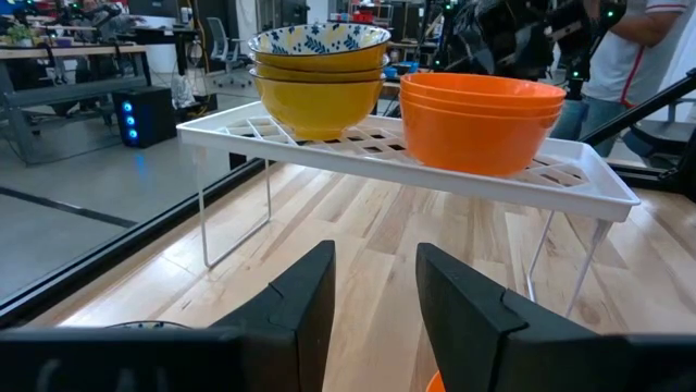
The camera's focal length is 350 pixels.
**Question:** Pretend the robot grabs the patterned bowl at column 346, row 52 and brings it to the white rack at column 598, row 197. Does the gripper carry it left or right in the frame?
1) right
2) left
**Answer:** 1

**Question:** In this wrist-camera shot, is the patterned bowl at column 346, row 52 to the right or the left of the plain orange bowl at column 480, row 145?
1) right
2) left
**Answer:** 2

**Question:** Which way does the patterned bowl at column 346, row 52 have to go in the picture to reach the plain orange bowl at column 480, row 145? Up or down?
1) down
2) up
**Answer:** 1

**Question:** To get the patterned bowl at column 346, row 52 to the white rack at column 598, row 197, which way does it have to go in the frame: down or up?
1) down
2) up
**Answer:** 1

